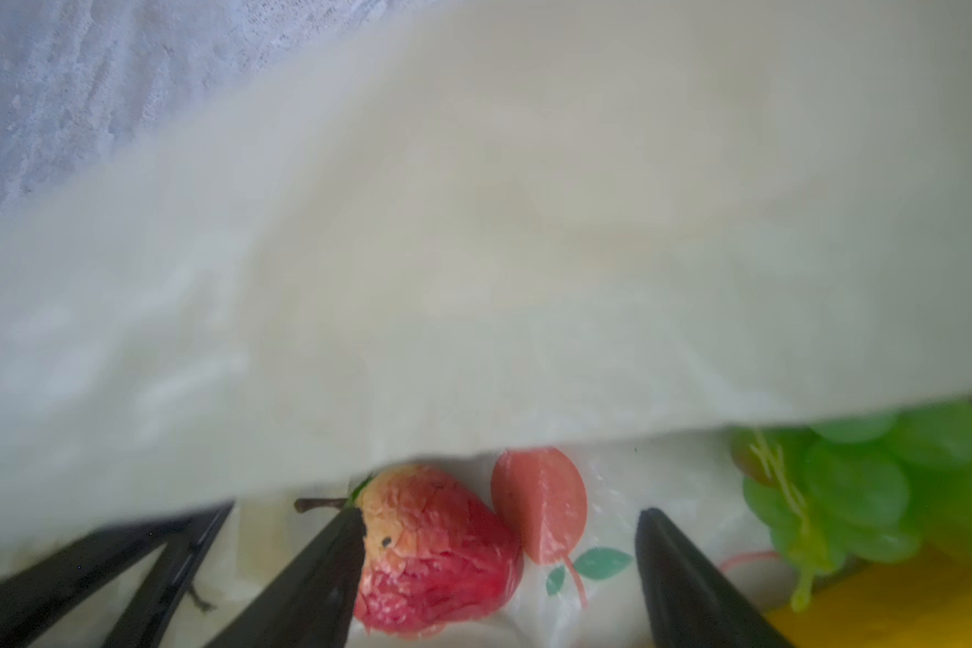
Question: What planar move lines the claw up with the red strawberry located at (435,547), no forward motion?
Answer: 2.5 cm to the left / 3.4 cm down

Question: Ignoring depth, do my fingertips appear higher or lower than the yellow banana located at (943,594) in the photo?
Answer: Higher

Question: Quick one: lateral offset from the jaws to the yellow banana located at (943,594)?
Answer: 13.0 cm to the right

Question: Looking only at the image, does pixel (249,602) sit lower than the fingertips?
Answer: Yes

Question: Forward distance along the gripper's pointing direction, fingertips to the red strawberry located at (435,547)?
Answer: Roughly 1.8 cm

